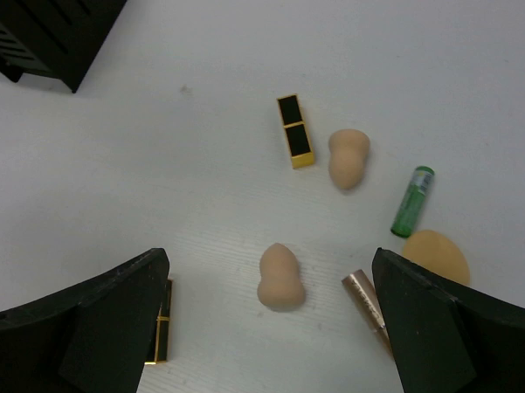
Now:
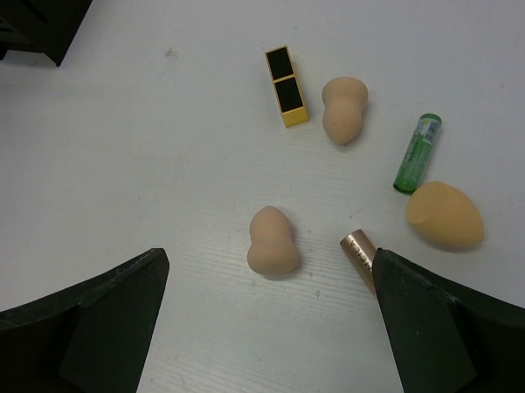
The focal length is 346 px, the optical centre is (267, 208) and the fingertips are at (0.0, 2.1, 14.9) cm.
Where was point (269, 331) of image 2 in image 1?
[274, 360]
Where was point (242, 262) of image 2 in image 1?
[250, 294]
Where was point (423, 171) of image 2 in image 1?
[417, 218]
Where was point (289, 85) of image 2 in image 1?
[298, 131]
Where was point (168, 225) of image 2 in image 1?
[179, 256]
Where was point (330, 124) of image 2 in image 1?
[336, 171]
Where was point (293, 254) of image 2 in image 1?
[299, 290]
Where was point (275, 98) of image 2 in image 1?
[285, 141]
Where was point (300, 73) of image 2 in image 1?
[307, 120]
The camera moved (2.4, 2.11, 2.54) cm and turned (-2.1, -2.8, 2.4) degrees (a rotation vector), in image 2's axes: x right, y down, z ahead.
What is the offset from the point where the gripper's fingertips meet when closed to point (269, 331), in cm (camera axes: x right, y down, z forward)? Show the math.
Match in image 1: (274, 360)
Lens distortion: small
Corrected for the turn = (274, 360) rotated by (2.1, 2.8, -2.4) degrees = (297, 345)
Parallax in x = 297 - 269 = 28 px
Pixels from centre = 297 - 267 = 30 px
Depth = (focal length · move right - pixels from centre · move ahead) / parallax = (346 · 2.4 - 30 · 2.54) / 28 = (830.4 - 76.2) / 28 = 754.2 / 28 = 26.9 cm
Right of the camera = (x - centre x) · depth / focal length = (269 - 267) · 26.9 / 346 = 0.2 cm
Down from the camera = (y - centre y) · depth / focal length = (331 - 208) · 26.9 / 346 = 9.6 cm
From the fingertips = (right, down, depth) - fingertips = (0.2, 9.6, 26.9) - (0.0, 2.1, 14.9) = (0.2, 7.5, 12.0) cm
Between the fingers? no
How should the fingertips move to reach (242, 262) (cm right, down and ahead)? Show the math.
Match in image 1: (250, 294)
Lens distortion: small
Corrected for the turn = (250, 294) rotated by (2.1, 2.8, -2.4) degrees = (270, 281)
Parallax in x = 270 - 242 = 28 px
Pixels from centre = 270 - 267 = 3 px
Depth = (focal length · move right - pixels from centre · move ahead) / parallax = (346 · 2.4 - 3 · 2.54) / 28 = (830.4 - 7.62) / 28 = 822.78 / 28 = 29.4 cm
Right of the camera = (x - centre x) · depth / focal length = (242 - 267) · 29.4 / 346 = -2.1 cm
Down from the camera = (y - centre y) · depth / focal length = (262 - 208) · 29.4 / 346 = 4.6 cm
From the fingertips = (right, down, depth) - fingertips = (-2.1, 4.6, 29.4) - (0.0, 2.1, 14.9) = (-2.1, 2.5, 14.5) cm
Between the fingers? no
